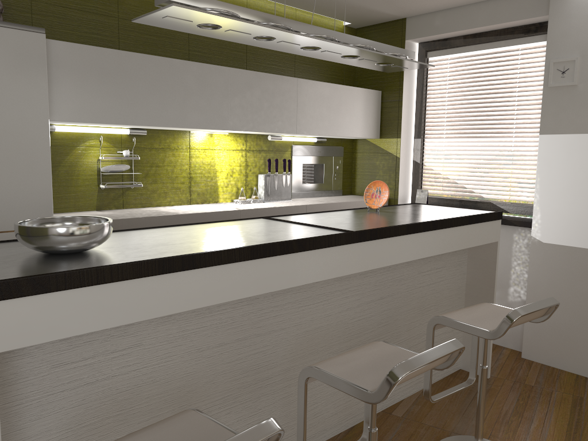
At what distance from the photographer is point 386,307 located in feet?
9.48

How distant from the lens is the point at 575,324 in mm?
3511

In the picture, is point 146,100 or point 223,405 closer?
point 223,405

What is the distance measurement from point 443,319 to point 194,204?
84.0 inches

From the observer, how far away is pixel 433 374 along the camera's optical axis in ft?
10.9

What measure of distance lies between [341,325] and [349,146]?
8.68 feet

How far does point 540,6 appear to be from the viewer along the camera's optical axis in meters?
3.62

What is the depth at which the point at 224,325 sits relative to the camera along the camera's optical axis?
2120mm

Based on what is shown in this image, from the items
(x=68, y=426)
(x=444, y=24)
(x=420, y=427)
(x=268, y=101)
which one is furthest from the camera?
(x=444, y=24)

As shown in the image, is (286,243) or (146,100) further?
(146,100)

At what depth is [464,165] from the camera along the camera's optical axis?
436 centimetres

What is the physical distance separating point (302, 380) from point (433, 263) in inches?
64.3

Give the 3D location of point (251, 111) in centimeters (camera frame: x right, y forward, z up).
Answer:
(-31, 369, 79)

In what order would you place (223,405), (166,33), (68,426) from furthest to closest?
(166,33), (223,405), (68,426)

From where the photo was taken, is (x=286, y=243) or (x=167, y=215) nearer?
(x=286, y=243)

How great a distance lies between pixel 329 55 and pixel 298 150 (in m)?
1.87

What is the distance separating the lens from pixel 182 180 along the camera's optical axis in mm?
3736

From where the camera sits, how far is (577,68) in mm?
3356

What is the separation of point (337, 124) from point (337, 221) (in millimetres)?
1855

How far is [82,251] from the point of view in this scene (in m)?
1.72

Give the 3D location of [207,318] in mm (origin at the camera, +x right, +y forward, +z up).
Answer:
(-351, 2056, -395)

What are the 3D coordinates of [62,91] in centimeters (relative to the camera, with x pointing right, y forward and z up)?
(-127, 279, 71)

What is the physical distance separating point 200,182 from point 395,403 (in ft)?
6.80
